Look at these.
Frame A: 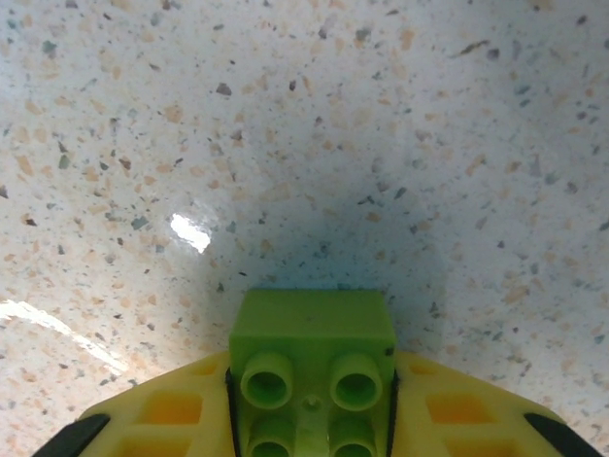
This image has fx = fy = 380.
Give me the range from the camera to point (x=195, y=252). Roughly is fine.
9 cm

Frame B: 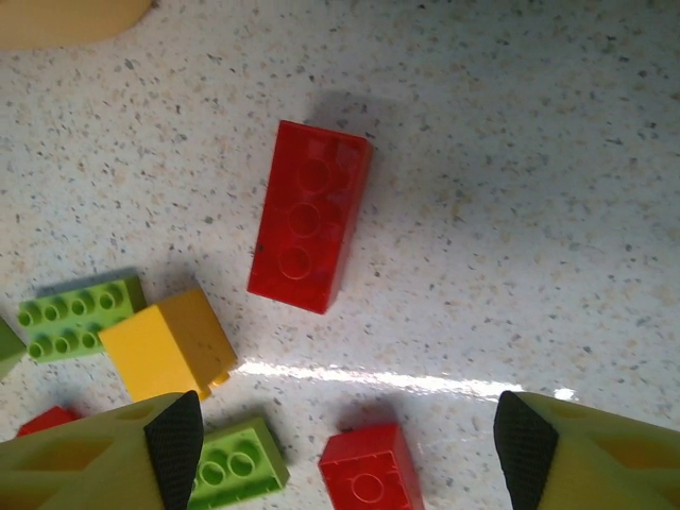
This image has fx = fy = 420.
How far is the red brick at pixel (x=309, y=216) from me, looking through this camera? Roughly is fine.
15 cm

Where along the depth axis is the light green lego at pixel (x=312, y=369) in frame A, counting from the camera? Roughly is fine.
7 cm

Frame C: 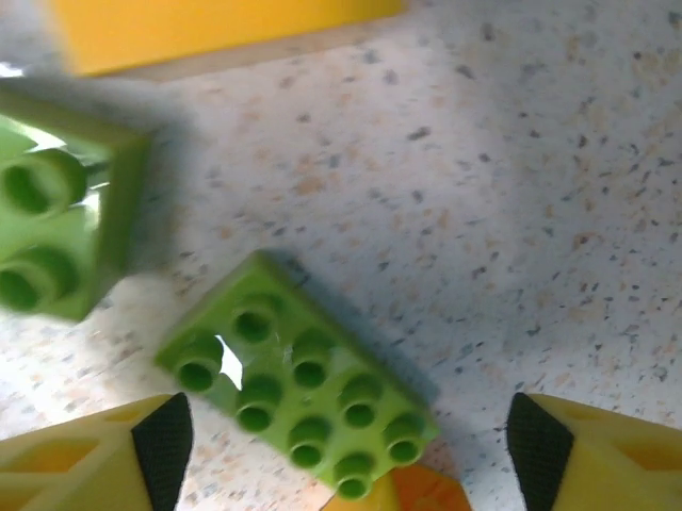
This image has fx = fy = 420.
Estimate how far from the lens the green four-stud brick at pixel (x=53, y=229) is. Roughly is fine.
6 cm

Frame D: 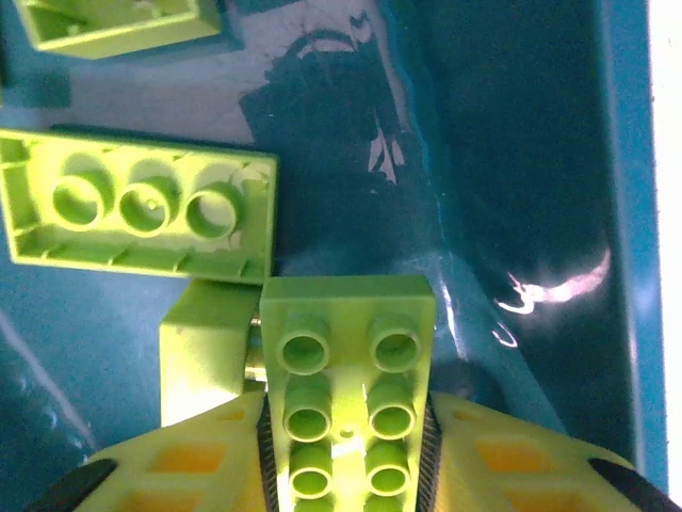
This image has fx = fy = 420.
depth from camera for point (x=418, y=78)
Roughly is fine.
10 cm

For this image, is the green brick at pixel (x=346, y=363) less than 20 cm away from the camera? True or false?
true

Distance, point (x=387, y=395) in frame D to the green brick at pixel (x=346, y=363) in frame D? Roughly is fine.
1 cm

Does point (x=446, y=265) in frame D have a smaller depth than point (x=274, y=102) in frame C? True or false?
false

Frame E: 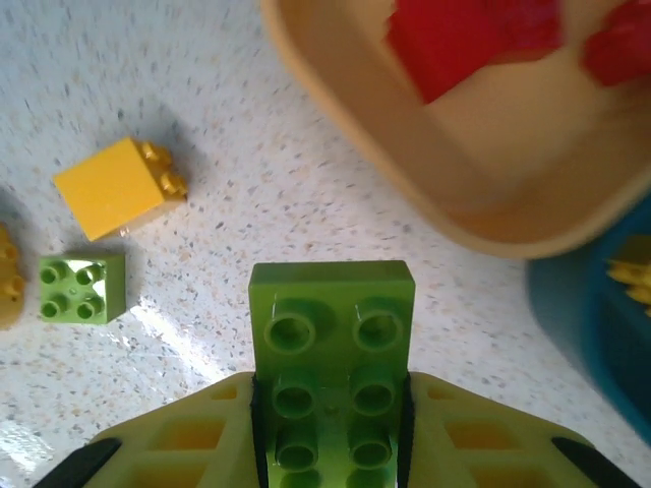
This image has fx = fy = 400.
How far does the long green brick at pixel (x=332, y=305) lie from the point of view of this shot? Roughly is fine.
7 cm

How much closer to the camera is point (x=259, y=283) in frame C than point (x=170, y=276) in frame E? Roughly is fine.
12 cm

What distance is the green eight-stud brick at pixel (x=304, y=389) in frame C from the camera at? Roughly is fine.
9 cm

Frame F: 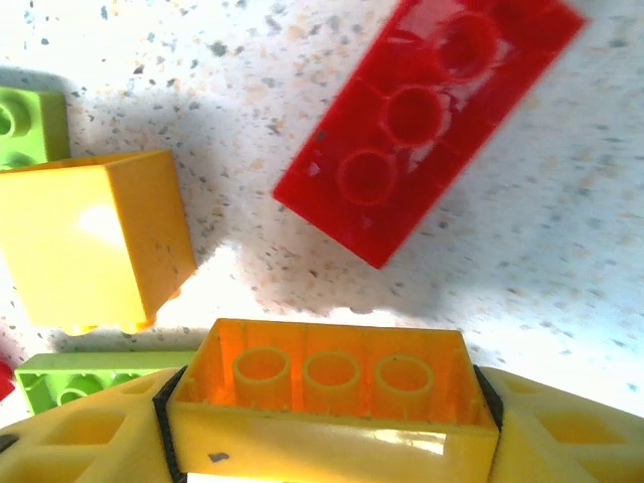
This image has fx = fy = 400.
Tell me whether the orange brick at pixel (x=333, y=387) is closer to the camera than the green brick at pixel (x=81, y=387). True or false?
true

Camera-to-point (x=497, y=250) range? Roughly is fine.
11 cm

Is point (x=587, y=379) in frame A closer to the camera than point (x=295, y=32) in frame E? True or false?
true

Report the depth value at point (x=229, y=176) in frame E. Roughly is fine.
20 cm

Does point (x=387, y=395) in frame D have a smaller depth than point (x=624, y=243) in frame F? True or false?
true

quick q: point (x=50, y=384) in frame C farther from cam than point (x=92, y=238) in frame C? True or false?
true

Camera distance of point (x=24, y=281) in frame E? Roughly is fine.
20 cm

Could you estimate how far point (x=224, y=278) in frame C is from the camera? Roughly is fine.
9 cm

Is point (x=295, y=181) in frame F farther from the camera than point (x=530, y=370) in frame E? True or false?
false

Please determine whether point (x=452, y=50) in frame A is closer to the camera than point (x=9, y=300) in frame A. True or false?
true

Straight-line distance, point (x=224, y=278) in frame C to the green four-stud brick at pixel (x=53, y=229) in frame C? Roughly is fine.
3 cm

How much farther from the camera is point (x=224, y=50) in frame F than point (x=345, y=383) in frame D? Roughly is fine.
2 cm

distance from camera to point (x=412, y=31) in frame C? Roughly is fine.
8 cm

